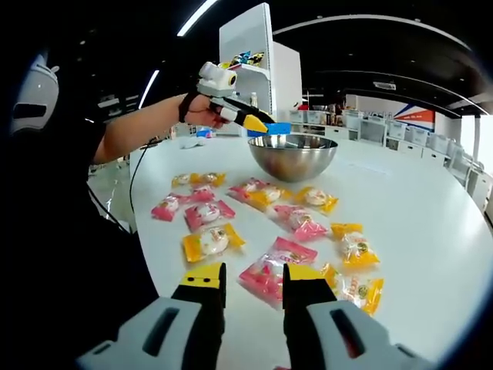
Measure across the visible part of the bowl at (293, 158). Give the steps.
True size ≈ 15.9 cm
Opposite edges: (253, 158), (333, 158)
Size in pixels = 333 - 253 = 80 px
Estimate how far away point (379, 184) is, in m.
0.317
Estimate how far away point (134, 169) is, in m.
0.574
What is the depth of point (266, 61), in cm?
103.7
